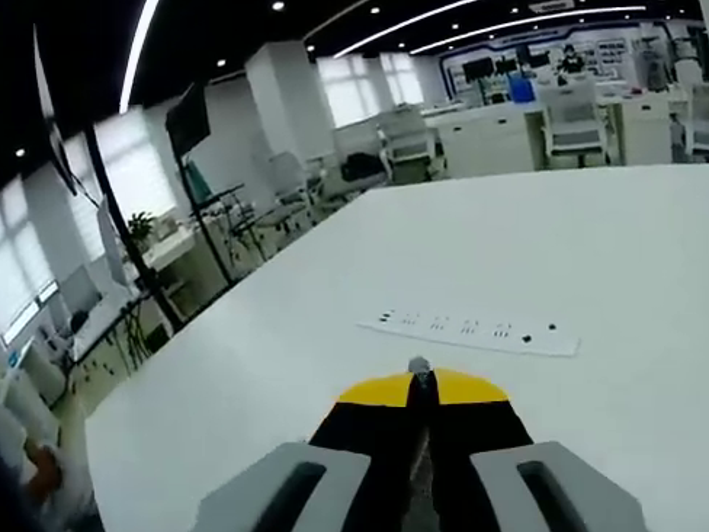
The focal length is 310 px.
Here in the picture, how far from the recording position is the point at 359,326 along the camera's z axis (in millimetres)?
440

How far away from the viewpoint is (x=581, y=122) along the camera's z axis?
1650 mm

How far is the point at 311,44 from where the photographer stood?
4508mm

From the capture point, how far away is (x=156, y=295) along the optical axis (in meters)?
0.80

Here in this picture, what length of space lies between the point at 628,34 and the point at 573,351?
284.46 inches

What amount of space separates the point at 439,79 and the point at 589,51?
3.37m

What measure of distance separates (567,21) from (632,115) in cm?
483.8

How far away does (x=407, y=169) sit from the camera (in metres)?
2.82

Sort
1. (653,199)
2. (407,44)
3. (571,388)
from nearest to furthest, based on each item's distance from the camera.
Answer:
(571,388), (653,199), (407,44)

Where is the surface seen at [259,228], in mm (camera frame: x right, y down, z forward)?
(-984, -357, 3052)

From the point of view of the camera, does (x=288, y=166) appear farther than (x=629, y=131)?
Yes

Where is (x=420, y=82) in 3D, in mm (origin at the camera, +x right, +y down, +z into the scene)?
(1239, -3783, 5452)

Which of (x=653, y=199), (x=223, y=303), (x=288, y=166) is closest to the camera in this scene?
(x=653, y=199)

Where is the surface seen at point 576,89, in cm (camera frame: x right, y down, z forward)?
(162.4, -132.9, 159.5)

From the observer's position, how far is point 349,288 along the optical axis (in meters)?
0.55

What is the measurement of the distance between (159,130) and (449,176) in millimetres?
4238

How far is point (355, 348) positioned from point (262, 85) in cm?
469.1

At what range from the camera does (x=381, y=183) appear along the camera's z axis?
8.438 feet

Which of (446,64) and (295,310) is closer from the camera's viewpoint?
(295,310)

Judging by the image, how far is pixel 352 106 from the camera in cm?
544.5

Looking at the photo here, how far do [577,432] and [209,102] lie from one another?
5.42m

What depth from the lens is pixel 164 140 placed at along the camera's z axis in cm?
378.6
